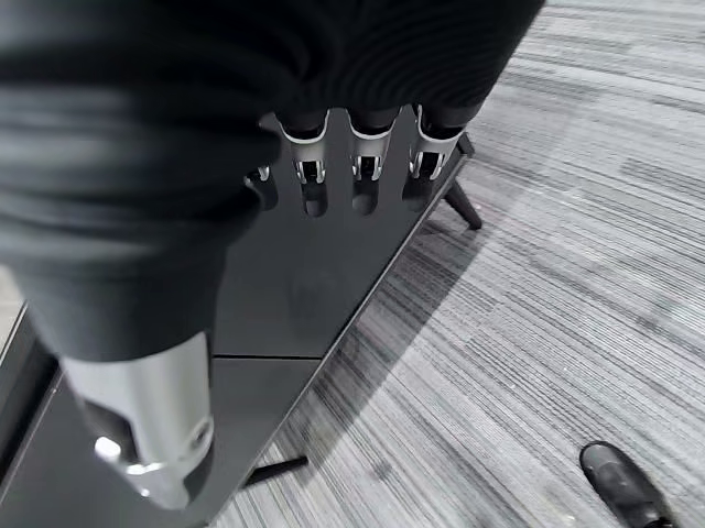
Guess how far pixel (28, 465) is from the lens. 33.7 cm.
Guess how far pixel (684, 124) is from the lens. 55.9 cm.
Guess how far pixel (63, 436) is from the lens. 34.2 cm.
